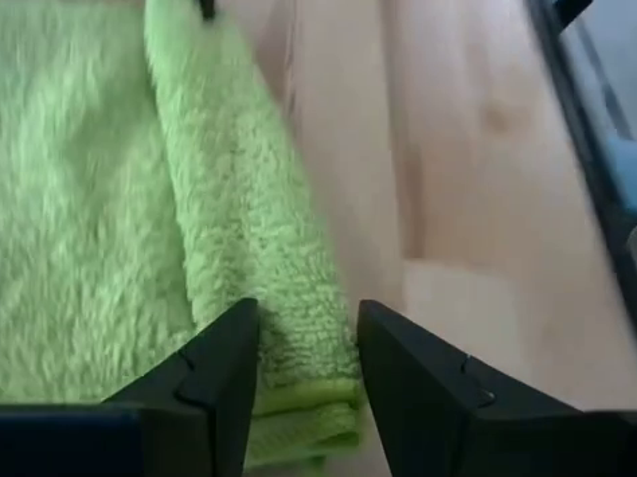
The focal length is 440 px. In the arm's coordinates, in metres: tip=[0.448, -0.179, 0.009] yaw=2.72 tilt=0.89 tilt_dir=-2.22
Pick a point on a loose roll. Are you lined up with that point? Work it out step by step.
Loose roll: at (234, 202)
Going straight down, the gripper lands at: (316, 321)
Gap right in the image: about -0.023 m
Gap up in the image: about 0.031 m
Image right, in the arm's axes = (cos(yaw), sin(yaw)) = (cos(2.72), sin(2.72)) = (-0.912, 0.409)
Image up, in the arm's axes = (-sin(yaw), cos(yaw)) = (-0.409, -0.912)
Move = gap right * image right + gap up * image up = -0.023 * (-0.912, 0.409) + 0.031 * (-0.409, -0.912) = (0.008, -0.038) m
Target = tip + move = (0.448, -0.179) + (0.008, -0.038) = (0.456, -0.217) m
Length of the move = sqrt(0.008^2 + (-0.038)^2) = 0.039 m
Lined up (within 0.02 m)? 0.039 >= 0.02, so no
